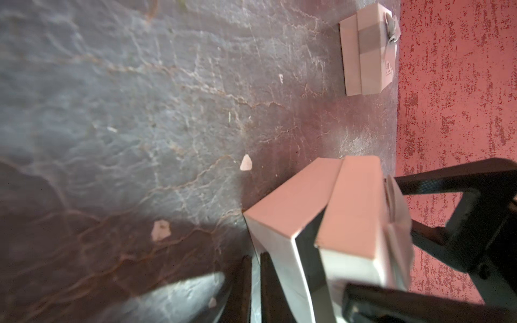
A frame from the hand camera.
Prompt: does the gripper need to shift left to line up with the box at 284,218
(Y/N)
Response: N

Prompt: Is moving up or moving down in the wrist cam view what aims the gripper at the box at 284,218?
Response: up

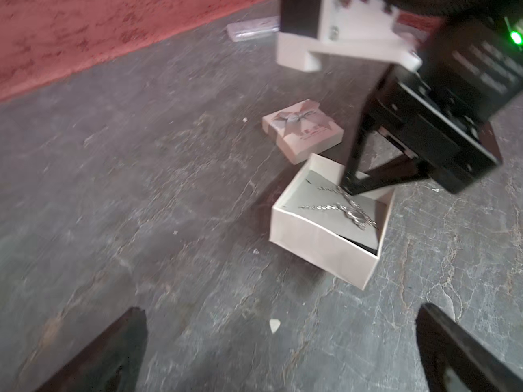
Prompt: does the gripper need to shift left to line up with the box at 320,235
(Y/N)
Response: N

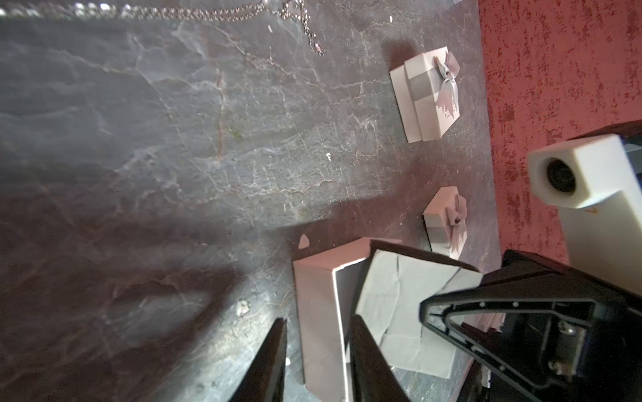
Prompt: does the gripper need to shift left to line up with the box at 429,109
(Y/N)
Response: N

